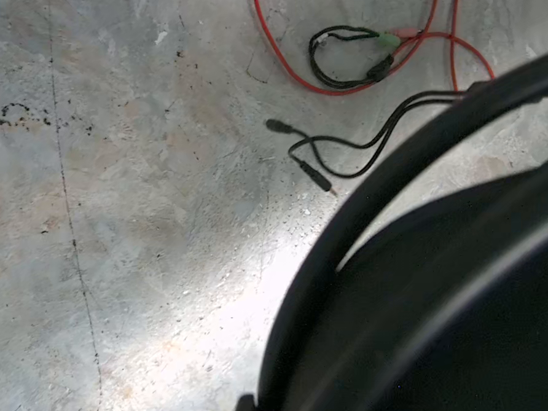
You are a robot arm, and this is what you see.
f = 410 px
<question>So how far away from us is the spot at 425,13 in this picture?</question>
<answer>14.9 inches</answer>
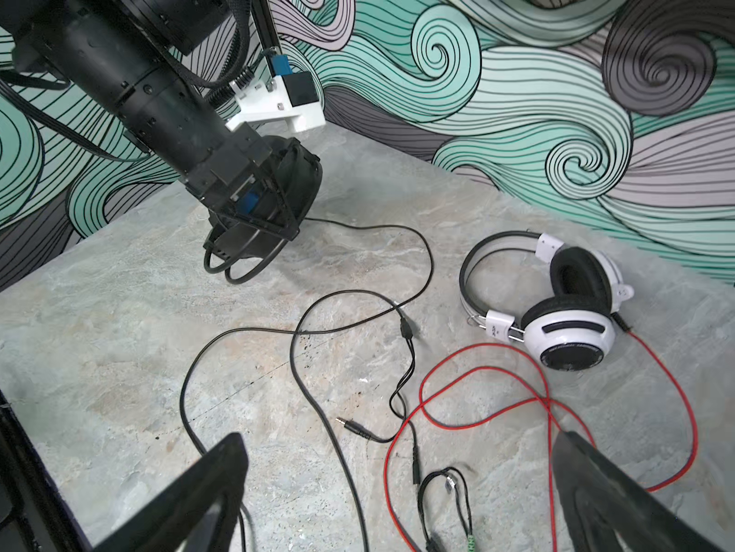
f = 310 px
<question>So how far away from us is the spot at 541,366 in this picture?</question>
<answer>15.3 inches</answer>
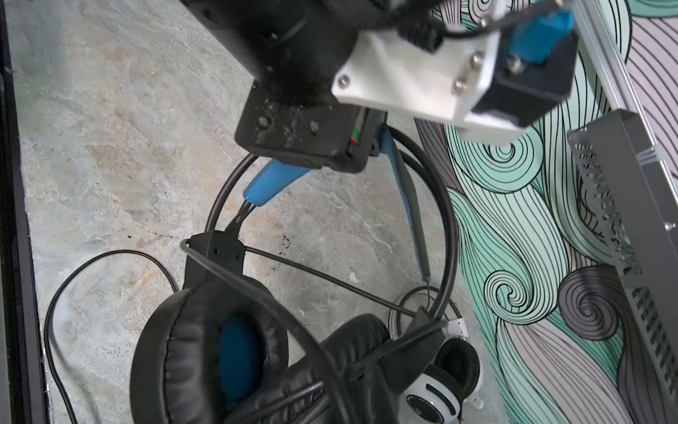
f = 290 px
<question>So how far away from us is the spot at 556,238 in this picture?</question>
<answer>21.6 inches</answer>
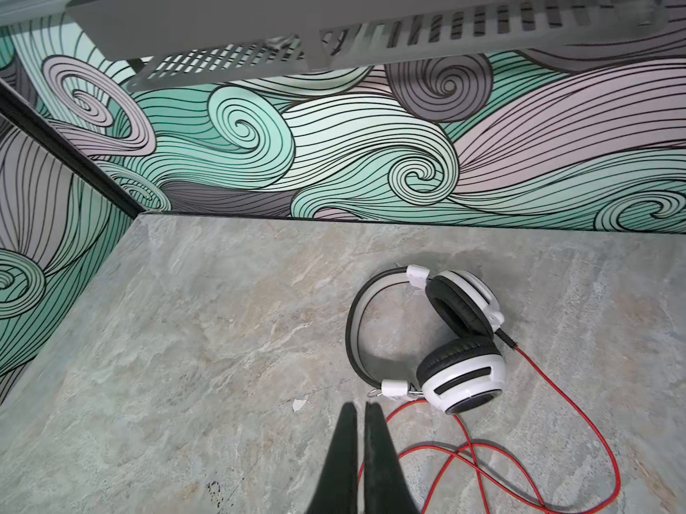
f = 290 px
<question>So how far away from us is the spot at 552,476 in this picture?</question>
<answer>12.1 inches</answer>
